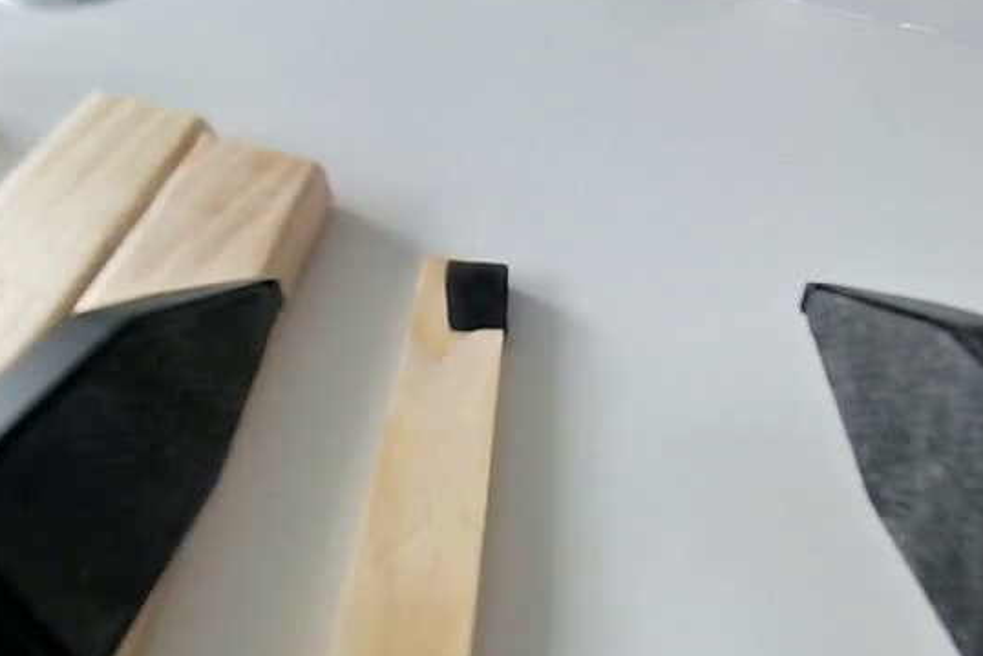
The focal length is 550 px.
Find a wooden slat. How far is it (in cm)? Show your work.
Position in the image: (408, 605)
Edges: (375, 474), (484, 500)
Size in pixels = √((484 - 375)² + (500 - 474)²) = 112 px
Physical size ≈ 2.3 cm
Depth = focal length × physical size / size in pixels = 550 × 2.3 / 112 = 11.3 cm
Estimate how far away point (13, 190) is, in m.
0.14
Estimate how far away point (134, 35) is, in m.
0.22
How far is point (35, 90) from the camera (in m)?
0.19
